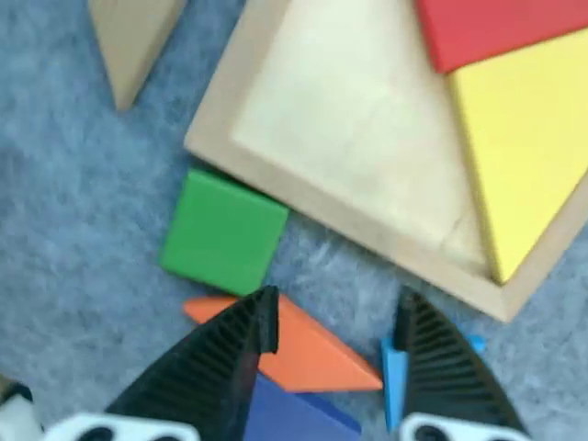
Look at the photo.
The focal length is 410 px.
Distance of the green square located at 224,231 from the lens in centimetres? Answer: 13.5cm
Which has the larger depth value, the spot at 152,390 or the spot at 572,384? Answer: The spot at 572,384
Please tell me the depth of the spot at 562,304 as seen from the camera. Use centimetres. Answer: 14.0cm
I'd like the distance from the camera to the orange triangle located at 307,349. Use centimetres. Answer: 14.2cm
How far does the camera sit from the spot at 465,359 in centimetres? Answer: 9.1cm
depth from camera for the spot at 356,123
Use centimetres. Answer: 13.1cm
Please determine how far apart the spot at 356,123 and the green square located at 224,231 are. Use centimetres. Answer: 5.5cm
